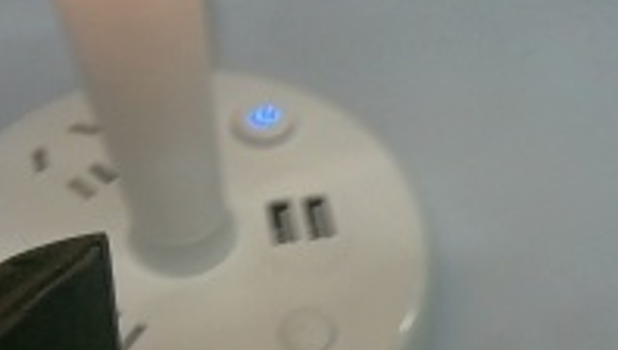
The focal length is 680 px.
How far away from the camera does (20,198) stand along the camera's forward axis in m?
0.167

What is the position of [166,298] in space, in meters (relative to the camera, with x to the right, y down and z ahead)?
(-0.031, 0.027, 0.151)

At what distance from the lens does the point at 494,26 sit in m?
0.264

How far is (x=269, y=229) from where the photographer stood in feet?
0.539

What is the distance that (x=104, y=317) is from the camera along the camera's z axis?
0.288ft

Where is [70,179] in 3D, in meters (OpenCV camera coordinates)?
(-0.057, 0.002, 0.171)

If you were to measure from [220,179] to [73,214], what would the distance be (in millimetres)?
42

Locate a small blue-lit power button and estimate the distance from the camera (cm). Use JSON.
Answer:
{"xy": [260, 120], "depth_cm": 18.5}

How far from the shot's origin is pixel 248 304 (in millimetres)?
151

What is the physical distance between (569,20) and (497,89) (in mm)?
55

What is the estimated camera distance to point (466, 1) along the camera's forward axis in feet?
0.897

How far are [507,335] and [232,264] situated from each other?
7.9cm

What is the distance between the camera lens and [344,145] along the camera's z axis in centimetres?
18.3

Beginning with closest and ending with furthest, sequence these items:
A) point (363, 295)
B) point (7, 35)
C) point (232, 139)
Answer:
point (363, 295) < point (232, 139) < point (7, 35)

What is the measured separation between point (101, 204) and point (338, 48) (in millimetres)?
118

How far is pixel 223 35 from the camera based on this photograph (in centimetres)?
25.5

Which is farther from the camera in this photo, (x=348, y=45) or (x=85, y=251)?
(x=348, y=45)

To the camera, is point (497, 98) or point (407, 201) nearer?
point (407, 201)
